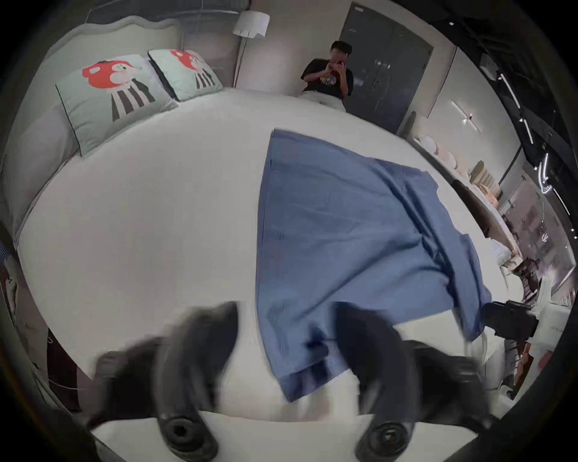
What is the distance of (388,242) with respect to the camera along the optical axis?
20.8 centimetres

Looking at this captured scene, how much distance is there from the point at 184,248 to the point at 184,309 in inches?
2.44

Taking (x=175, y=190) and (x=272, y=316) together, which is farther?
(x=175, y=190)

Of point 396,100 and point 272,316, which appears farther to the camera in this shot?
point 396,100

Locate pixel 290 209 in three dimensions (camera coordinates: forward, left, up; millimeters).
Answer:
(207, -1, 26)

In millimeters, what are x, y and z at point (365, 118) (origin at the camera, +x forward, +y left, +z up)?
(2269, -1267, 1859)

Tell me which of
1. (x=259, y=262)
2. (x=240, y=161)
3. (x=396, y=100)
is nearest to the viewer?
(x=259, y=262)

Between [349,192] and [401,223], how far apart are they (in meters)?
0.11

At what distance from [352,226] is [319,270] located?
2.99 inches

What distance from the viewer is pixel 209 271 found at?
5.77 inches

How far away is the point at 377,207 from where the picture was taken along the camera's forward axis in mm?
265

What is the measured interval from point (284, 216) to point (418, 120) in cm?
324.5

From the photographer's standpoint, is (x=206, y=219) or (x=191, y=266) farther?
(x=206, y=219)

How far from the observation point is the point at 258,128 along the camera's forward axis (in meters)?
0.38

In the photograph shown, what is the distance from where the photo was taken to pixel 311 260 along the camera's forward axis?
0.581 ft

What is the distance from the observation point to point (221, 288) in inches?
5.51

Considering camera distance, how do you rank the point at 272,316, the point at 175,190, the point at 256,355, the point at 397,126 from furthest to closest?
1. the point at 397,126
2. the point at 175,190
3. the point at 272,316
4. the point at 256,355

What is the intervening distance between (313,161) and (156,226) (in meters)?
0.28

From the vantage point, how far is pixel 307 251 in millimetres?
183

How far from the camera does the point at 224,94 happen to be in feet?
2.35

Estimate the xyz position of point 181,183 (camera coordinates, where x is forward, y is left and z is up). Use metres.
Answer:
(0.206, 0.152, 0.067)

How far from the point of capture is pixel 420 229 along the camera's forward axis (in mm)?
269

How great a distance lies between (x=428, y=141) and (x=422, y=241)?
290.8 cm
